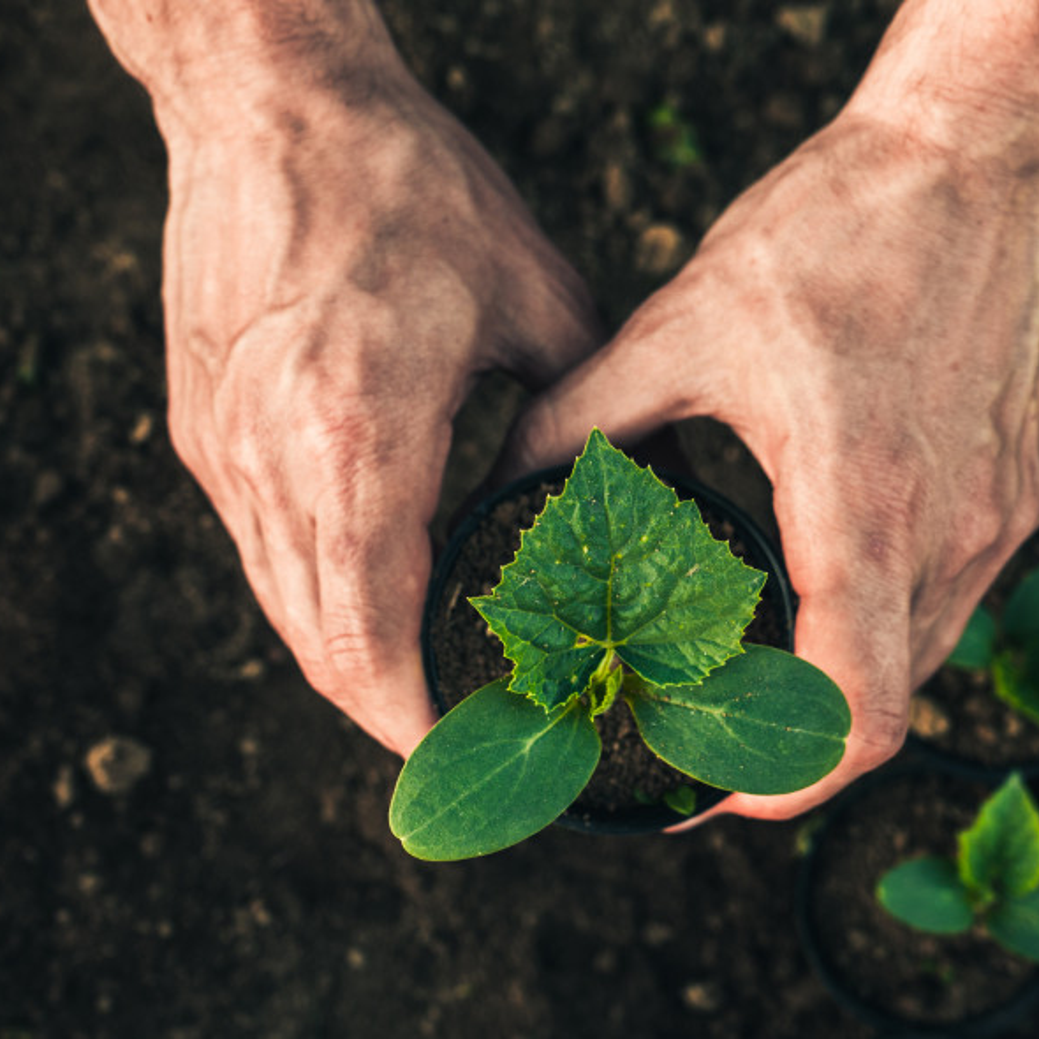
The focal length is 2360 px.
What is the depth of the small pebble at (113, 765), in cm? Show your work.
Edge pixels: (84, 764), (151, 764)
Physical span ≈ 2.1 cm
Apparent span = 151 - 84 = 67 px
Depth = focal length * physical span / apparent span = 2360 * 2.1 / 67 = 74.0 cm
